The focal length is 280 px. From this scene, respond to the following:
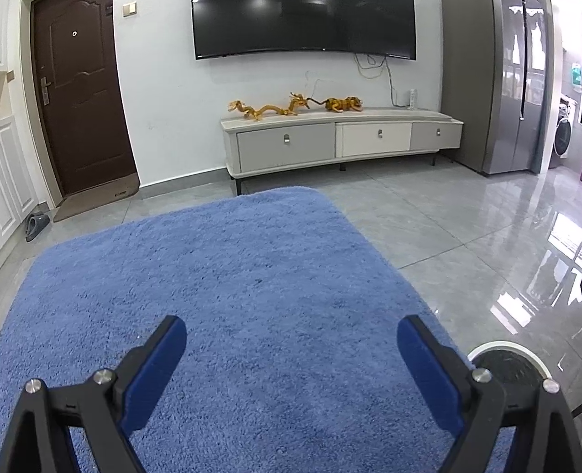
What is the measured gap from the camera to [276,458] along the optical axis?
0.525 feet

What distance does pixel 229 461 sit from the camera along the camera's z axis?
0.514 ft

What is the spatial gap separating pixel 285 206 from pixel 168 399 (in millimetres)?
347

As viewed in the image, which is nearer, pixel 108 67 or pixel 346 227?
pixel 346 227

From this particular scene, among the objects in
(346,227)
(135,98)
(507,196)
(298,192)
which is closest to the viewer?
(346,227)

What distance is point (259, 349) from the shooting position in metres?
0.25

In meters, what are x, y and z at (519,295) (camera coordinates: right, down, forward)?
(0.906, 0.231, 0.819)

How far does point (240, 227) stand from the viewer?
423 millimetres

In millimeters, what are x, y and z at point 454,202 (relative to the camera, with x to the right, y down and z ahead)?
(968, -203, 1454)

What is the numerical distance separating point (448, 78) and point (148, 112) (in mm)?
2307

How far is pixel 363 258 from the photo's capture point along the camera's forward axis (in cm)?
34.9

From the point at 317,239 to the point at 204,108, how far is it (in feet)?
4.96

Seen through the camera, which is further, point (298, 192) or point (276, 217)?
point (298, 192)

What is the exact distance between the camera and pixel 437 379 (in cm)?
7.2

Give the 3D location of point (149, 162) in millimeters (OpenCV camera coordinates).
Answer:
(-920, -484, 1621)

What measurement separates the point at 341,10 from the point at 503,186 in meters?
1.72

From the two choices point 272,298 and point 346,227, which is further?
point 346,227

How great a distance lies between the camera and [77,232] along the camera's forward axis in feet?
4.66

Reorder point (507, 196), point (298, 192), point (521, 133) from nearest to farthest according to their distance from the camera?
point (298, 192) → point (507, 196) → point (521, 133)

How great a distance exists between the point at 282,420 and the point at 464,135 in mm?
2425

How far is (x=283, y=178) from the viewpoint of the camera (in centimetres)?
177.5

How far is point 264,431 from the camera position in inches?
7.08

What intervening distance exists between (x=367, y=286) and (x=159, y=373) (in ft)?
0.86
